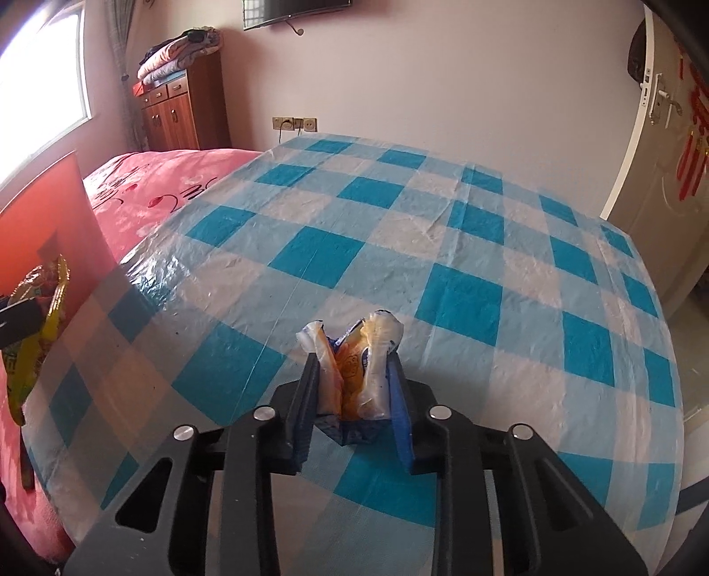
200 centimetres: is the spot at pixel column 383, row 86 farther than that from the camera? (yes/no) no
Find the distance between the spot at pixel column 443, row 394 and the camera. ~13.6 centimetres
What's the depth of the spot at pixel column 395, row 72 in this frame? ~99.2 centimetres
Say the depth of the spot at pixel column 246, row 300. ~17.7 centimetres
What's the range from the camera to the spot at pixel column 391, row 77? ~101.9 centimetres
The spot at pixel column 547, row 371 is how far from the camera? ~14.1 centimetres
